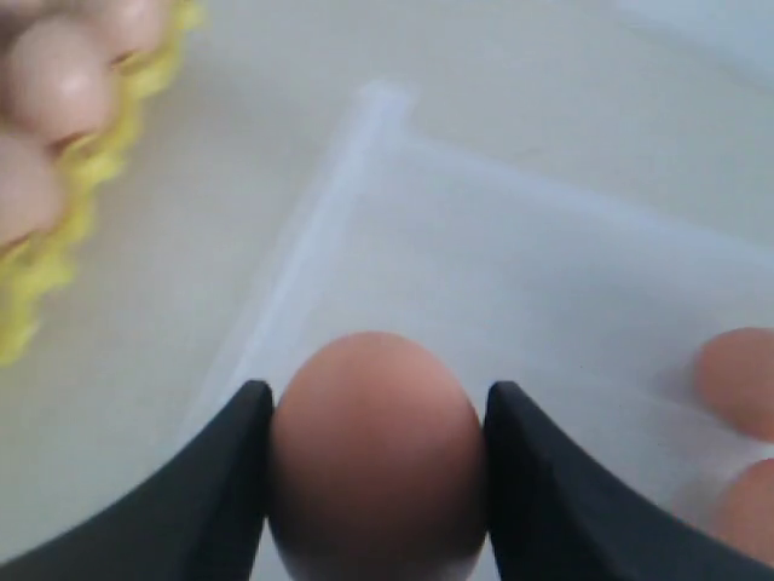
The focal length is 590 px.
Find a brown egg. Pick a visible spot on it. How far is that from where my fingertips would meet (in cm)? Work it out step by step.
Where the fingertips would meet: at (382, 423), depth ≈ 12.0 cm
Brown egg: at (377, 441), depth ≈ 9.3 cm
Forward = object depth - fingertip depth = 9.3 - 12.0 = -2.7 cm
Right of the fingertips ≈ -0.1 cm
Down from the fingertips ≈ -0.4 cm
Total distance = √(forward² + right² + down²) = √((-2.7)² + (-0.1)² + (-0.4)²) = 2.7 cm
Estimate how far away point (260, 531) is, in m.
0.107
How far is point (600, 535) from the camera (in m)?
0.070
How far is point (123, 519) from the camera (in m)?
0.071
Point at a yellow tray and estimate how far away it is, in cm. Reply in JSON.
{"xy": [85, 172], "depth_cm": 23.1}
